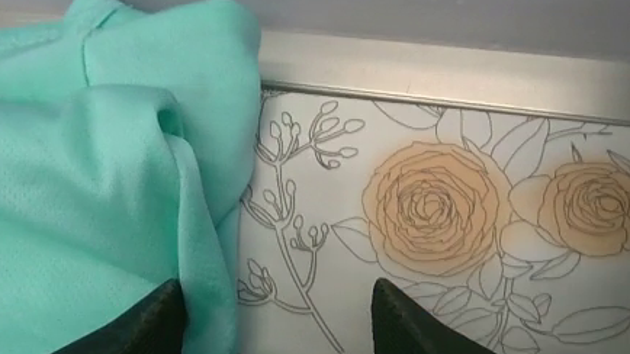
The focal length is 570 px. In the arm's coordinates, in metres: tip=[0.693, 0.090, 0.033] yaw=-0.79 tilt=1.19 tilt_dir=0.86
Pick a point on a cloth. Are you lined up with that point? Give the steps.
Cloth: pixel (25, 176)
Spot straight below the gripper: (284, 299)
Offset right in the picture ≈ -0.063 m
Offset up in the picture ≈ 0.029 m
Picture right, in the arm's axes = (cos(yaw), sin(yaw)) = (cos(-0.79), sin(-0.79)) = (0.704, -0.710)
Picture up, in the arm's axes = (-sin(yaw), cos(yaw)) = (0.710, 0.704)
Move = offset right * picture right + offset up * picture up = -0.063 * (0.704, -0.710) + 0.029 * (0.710, 0.704) = (-0.024, 0.065) m
Target = tip + move = (0.693, 0.090) + (-0.024, 0.065) = (0.669, 0.155) m
Length of the move = sqrt((-0.024)^2 + 0.065^2) = 0.069 m
Lined up (within 0.02 m)? 0.069 >= 0.02, so no
